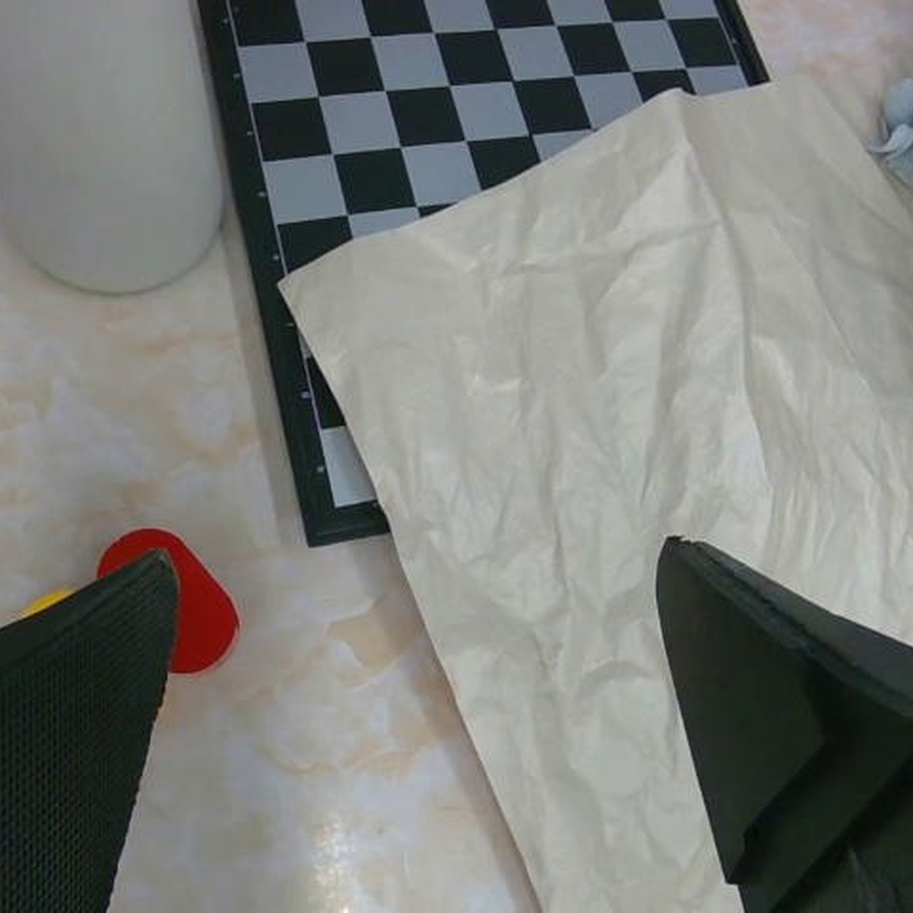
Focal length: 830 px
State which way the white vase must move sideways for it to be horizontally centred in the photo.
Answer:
right
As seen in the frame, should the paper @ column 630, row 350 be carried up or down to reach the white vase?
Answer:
up
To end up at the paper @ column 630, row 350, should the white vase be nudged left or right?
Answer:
right
